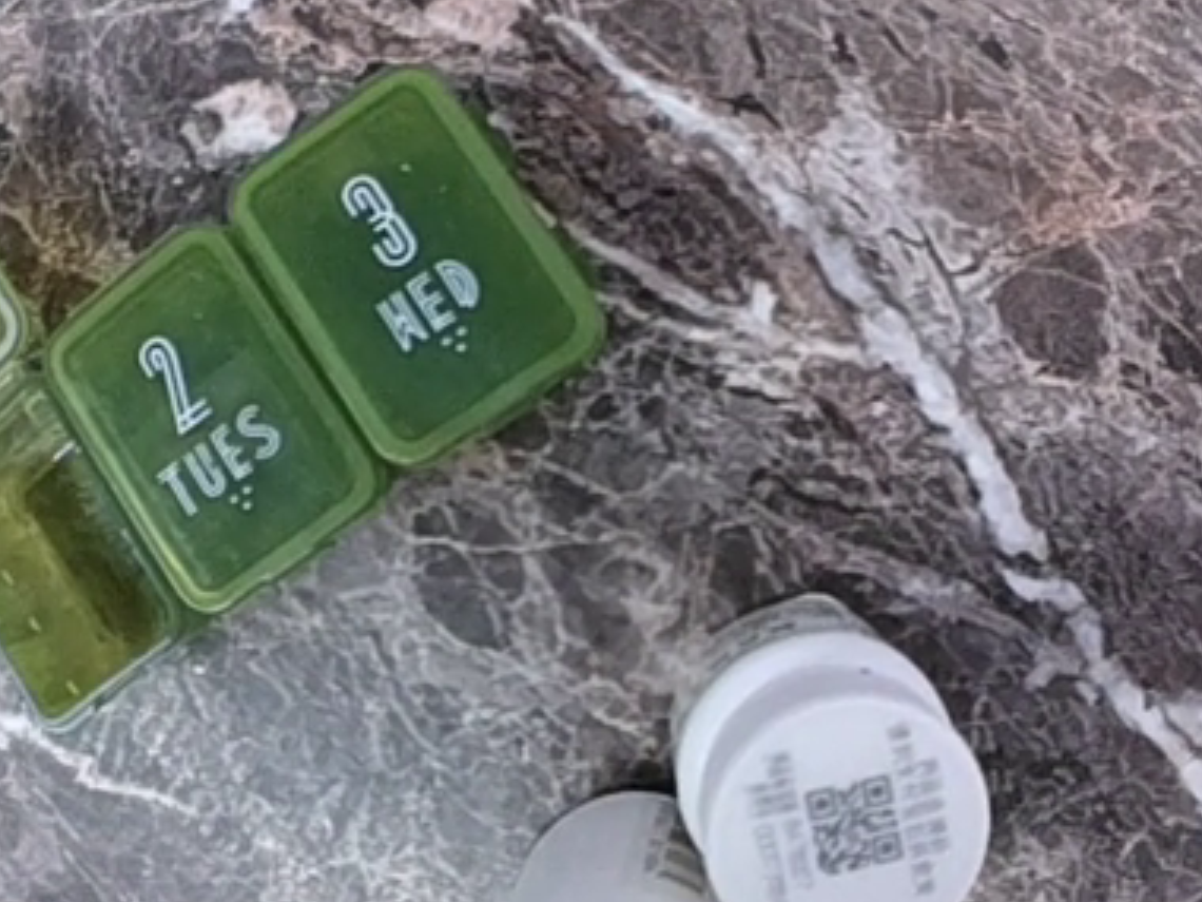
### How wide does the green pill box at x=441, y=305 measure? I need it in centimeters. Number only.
2.8

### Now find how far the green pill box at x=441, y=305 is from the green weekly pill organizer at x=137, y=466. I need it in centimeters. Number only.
4.0

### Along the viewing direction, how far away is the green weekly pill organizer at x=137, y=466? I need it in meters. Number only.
0.116

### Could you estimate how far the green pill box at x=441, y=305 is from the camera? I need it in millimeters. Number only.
111

